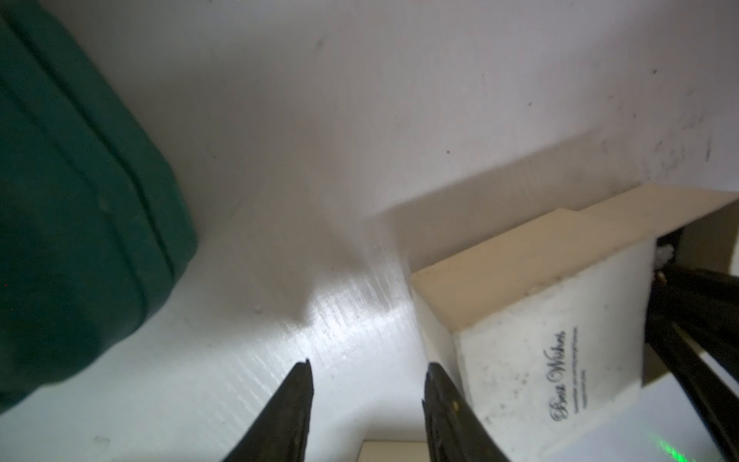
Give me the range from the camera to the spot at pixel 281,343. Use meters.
Roughly 0.109 m
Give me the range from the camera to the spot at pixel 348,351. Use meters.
Roughly 0.116 m
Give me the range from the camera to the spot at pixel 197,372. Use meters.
Roughly 0.104 m
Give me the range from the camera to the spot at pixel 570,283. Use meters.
Roughly 0.082 m
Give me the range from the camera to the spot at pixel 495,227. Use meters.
Roughly 0.110 m
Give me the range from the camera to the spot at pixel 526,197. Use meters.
Roughly 0.108 m
